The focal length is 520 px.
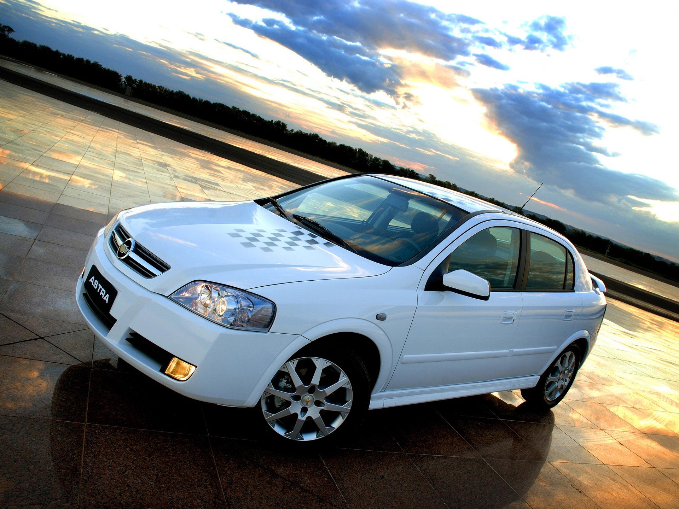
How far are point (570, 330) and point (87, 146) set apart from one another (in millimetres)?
10813

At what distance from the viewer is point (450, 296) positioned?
3.40 m

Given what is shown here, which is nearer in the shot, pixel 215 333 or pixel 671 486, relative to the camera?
pixel 215 333

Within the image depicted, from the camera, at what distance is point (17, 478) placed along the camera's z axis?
2.21 metres

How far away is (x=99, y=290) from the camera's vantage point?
299 cm

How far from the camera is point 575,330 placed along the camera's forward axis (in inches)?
187

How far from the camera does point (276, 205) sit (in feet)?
13.2

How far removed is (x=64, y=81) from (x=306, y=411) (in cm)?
3645

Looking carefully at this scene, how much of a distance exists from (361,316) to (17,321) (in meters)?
2.35

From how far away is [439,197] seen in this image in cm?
410

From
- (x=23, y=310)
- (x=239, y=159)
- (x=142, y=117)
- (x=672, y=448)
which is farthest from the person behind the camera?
(x=142, y=117)

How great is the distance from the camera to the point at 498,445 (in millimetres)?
4082

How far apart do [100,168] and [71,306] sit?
260 inches

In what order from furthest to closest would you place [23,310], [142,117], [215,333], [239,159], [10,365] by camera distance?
[142,117], [239,159], [23,310], [10,365], [215,333]

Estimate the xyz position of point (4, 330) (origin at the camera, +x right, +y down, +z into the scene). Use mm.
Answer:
(-2145, 486, 3357)

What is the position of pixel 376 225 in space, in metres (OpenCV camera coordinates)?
(0.27, -0.21, 3.83)

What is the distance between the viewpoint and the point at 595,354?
763 centimetres

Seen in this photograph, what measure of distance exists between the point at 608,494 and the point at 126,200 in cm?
700

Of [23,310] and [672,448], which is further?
[672,448]

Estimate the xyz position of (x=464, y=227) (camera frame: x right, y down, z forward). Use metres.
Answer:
(0.87, -0.19, 3.65)

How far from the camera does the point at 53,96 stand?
67.3 feet

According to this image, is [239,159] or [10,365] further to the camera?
[239,159]

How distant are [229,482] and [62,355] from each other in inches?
57.6
